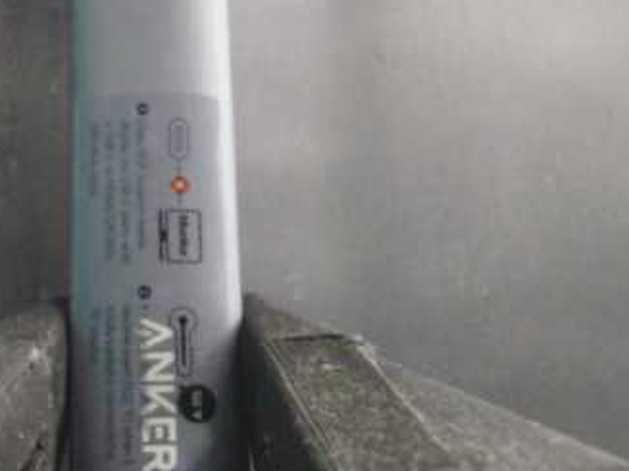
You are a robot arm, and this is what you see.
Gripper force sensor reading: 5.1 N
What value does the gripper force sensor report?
5.1 N
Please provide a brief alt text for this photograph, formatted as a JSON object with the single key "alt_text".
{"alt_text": "A slim grey ANKER-branded item with a printed label positioned between two dark gripper jaws above a plain grey surface."}
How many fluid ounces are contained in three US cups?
Three US cups contain 24 US fluid ounces.
closest to cam between the point at <622, 243> and the hub at <147, 208>?
hub at <147, 208>
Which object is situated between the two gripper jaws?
A slim grey item bearing the ANKER name is situated between the two jaws.
Are the camera and the point at <75, 333> separated by more than 10 inches?
No
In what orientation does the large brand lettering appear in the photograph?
Sideways, reading from top to bottom
